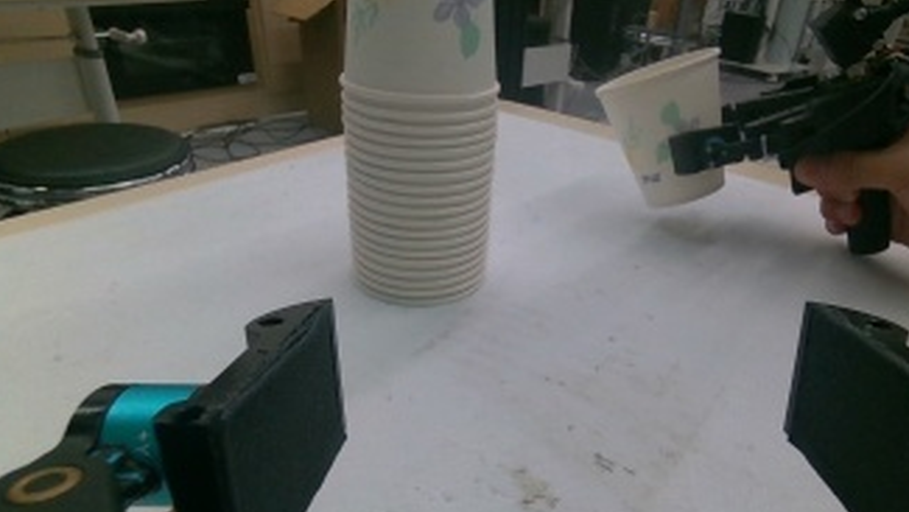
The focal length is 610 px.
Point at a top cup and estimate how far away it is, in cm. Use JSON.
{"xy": [418, 34], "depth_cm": 24.2}
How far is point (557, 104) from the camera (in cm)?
282.5
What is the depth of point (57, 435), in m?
0.22
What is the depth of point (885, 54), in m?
0.32
